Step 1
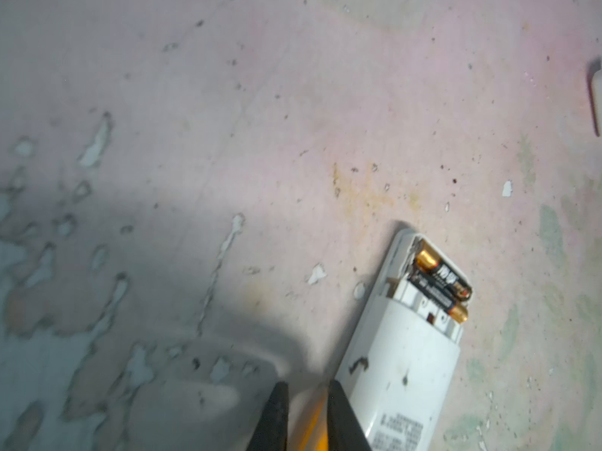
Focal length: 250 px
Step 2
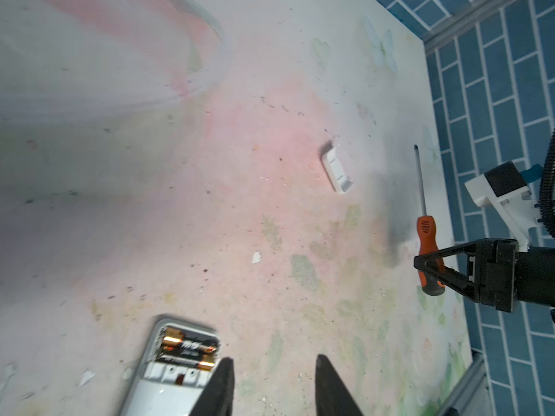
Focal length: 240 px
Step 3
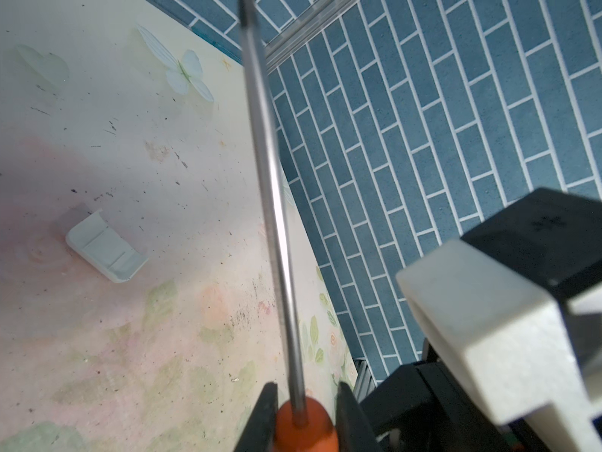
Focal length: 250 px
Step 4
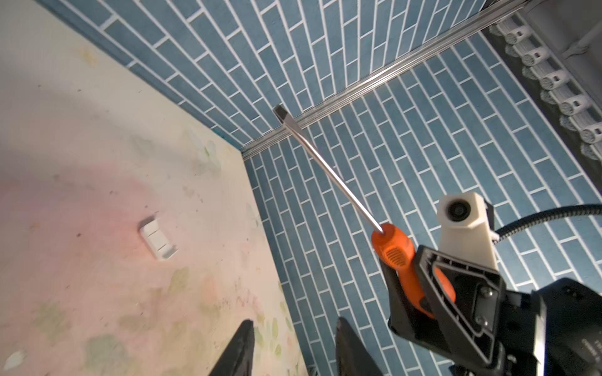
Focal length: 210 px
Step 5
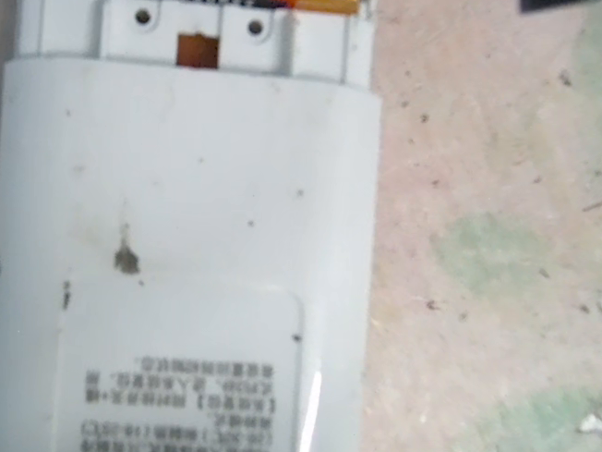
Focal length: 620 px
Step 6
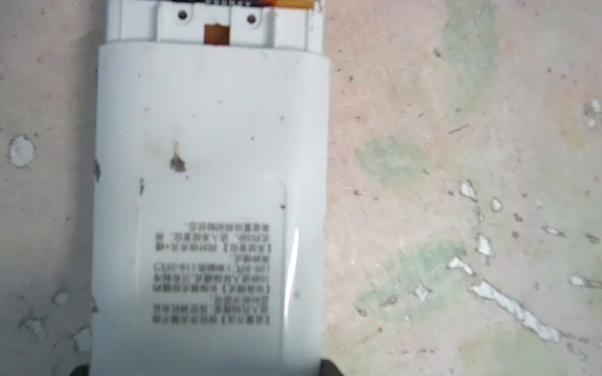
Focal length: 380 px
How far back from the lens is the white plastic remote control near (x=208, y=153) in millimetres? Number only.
80
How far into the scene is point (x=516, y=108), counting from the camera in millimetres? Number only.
129
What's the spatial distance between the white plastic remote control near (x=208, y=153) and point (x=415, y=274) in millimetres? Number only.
72
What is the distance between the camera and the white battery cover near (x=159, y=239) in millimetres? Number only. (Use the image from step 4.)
317
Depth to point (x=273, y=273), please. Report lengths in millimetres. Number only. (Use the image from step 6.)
86
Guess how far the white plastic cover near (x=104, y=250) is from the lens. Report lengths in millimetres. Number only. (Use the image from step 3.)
223
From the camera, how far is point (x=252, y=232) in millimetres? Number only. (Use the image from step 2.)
239
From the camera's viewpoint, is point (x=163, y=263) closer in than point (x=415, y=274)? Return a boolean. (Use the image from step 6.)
True
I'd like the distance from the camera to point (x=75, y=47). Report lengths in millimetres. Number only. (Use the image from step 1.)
77
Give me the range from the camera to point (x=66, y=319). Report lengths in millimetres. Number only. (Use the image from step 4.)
196
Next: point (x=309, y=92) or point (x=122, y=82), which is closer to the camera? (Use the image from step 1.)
point (x=122, y=82)
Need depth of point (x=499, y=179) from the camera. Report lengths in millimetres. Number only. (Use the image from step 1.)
161
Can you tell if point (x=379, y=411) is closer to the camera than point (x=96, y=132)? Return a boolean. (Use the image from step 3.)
True
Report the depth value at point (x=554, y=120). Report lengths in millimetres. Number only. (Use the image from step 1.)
193
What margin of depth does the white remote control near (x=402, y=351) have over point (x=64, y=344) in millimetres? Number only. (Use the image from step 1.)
29
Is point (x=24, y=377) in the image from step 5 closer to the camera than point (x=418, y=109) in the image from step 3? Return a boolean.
True
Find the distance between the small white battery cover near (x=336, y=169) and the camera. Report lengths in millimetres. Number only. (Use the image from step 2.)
333
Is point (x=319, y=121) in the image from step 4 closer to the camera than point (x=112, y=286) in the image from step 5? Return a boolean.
False
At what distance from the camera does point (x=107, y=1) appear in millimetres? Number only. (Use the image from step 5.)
83
